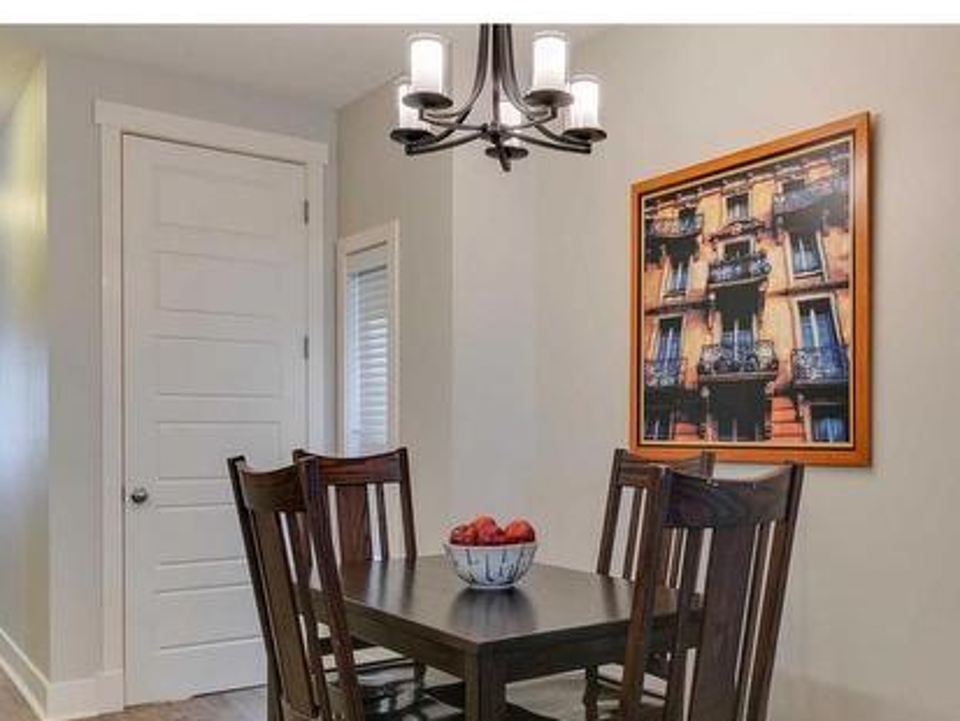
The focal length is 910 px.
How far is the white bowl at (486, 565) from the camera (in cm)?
225.6
